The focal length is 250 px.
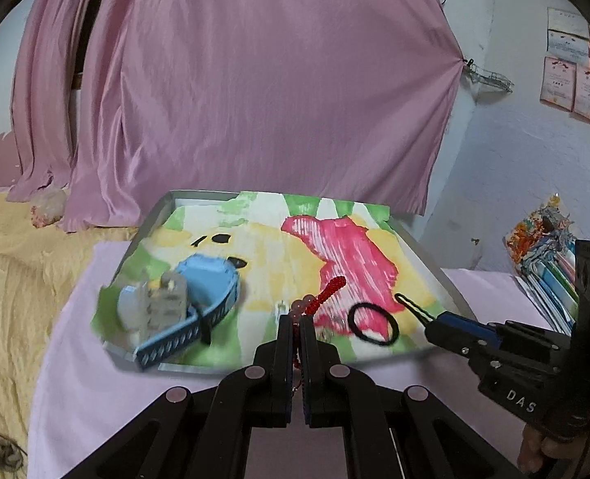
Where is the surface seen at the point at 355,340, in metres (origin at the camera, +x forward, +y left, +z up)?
(0.210, -0.055, -0.090)

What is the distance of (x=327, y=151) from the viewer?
3.144 feet

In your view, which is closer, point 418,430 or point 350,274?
point 418,430

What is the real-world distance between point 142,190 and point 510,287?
990mm

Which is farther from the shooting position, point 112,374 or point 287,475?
point 112,374

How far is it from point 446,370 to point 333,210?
265mm

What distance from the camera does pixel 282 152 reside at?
3.022 feet

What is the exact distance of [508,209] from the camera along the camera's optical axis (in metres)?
0.85

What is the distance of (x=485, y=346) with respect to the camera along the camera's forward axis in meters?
0.12

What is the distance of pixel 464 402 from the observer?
0.17 metres

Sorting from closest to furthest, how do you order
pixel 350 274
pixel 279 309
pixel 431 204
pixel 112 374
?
pixel 112 374 < pixel 279 309 < pixel 350 274 < pixel 431 204

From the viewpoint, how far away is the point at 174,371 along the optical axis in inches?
4.97

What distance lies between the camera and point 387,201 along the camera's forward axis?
3.711 feet

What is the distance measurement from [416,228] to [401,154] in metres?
0.57

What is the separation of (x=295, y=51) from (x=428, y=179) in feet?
2.81

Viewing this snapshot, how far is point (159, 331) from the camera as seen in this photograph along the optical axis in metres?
0.13

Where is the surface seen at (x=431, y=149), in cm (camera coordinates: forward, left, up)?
(103.8, -65.6, 44.7)

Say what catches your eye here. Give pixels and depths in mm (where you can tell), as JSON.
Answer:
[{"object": "grey tray", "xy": [432, 266], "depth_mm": 303}, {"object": "pink cloth", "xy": [94, 342], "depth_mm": 144}, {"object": "blue watch", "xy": [205, 285], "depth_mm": 193}, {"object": "black hair tie", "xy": [374, 330]}, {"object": "yellow blanket", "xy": [12, 280]}, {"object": "red cord bracelet", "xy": [327, 295]}]
